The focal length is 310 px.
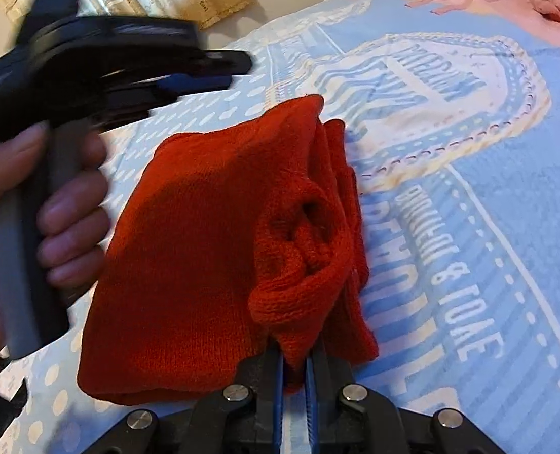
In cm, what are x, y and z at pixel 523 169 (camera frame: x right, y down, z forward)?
(14.0, -3.7, 13.8)

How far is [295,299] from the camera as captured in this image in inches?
3.76

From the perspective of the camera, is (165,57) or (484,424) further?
(165,57)

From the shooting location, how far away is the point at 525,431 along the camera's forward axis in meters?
0.059

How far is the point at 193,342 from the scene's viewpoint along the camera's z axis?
0.424 ft

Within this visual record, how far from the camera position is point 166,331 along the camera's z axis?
0.135 metres

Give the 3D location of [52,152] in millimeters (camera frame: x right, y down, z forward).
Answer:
(-111, -39, 119)

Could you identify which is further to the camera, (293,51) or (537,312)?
(293,51)

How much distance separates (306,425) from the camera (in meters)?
0.116

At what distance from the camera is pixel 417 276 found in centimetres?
13.2

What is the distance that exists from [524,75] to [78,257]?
0.369 meters

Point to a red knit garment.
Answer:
[206,256]

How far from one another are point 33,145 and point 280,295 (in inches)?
5.05

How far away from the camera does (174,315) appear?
137 mm

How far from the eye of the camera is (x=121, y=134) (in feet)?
2.544

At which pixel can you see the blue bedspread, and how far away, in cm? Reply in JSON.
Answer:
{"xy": [515, 256], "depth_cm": 10.8}

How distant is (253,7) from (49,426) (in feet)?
6.969

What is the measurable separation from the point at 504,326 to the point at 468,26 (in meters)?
0.428

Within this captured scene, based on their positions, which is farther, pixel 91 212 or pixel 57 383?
pixel 57 383
